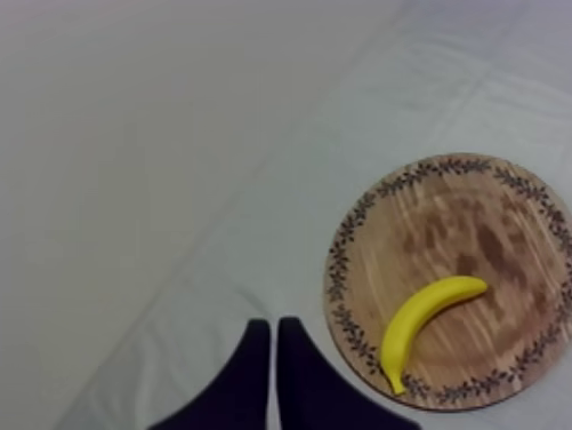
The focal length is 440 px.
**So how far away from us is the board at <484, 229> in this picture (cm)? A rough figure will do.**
Looks like 51 centimetres.

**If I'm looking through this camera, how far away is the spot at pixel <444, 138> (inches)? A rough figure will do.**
Maybe 24 inches.

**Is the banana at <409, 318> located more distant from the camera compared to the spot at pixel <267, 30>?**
No

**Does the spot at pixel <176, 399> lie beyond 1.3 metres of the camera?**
No

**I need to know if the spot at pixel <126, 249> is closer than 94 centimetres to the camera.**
Yes

